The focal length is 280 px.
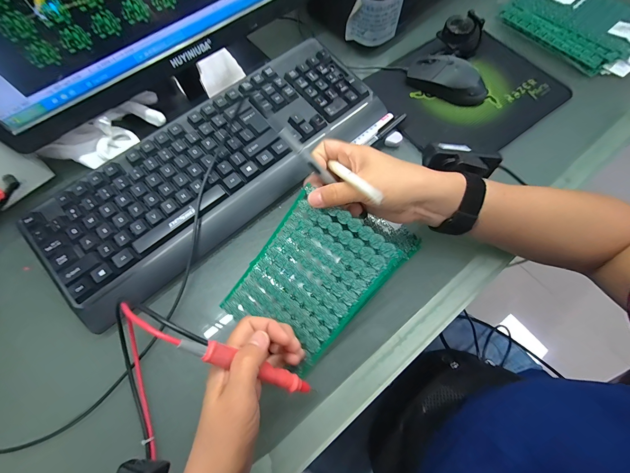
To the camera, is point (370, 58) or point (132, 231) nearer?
point (132, 231)

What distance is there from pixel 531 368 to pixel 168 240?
59.0 centimetres

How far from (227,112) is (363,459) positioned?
21.02 inches

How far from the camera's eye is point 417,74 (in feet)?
1.299

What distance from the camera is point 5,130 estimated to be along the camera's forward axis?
11.33 inches

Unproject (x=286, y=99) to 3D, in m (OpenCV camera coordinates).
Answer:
(-0.037, -0.181, 0.366)

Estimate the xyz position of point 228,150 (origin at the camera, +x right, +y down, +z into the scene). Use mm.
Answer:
(-106, -104, 336)

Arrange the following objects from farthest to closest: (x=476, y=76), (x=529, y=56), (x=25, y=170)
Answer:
(x=529, y=56) > (x=476, y=76) > (x=25, y=170)

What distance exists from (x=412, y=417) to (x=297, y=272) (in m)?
0.251

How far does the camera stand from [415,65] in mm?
404

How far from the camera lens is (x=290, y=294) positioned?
0.287 meters

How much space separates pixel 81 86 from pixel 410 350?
1.498 feet

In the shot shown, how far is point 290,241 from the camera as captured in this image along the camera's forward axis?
287 mm

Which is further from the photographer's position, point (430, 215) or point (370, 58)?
point (370, 58)

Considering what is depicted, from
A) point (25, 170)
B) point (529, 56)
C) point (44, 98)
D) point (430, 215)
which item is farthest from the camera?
point (529, 56)

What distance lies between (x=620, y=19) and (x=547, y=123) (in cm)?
24.1

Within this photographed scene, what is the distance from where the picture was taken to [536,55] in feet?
1.426

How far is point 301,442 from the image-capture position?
26.4 centimetres

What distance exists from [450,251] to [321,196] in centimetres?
16.8

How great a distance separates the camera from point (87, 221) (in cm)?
30.3

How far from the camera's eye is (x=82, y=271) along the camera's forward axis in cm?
28.7

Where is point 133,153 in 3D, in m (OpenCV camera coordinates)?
(-0.216, -0.099, 0.329)

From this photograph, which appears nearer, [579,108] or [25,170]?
[25,170]
